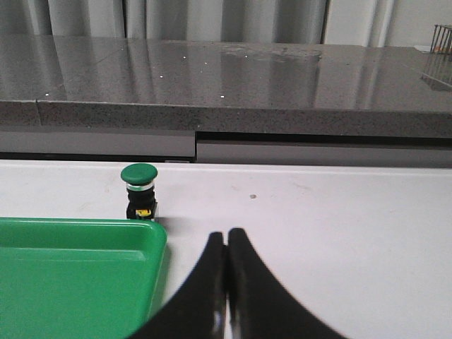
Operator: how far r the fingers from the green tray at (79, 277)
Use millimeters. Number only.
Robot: 278
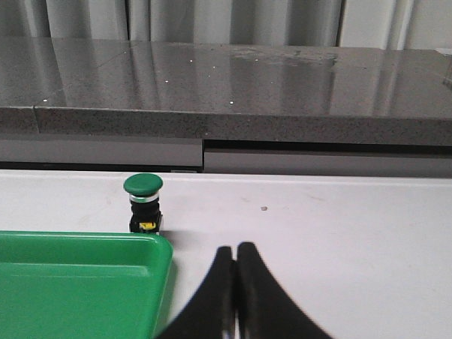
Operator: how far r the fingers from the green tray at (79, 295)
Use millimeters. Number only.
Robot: 276
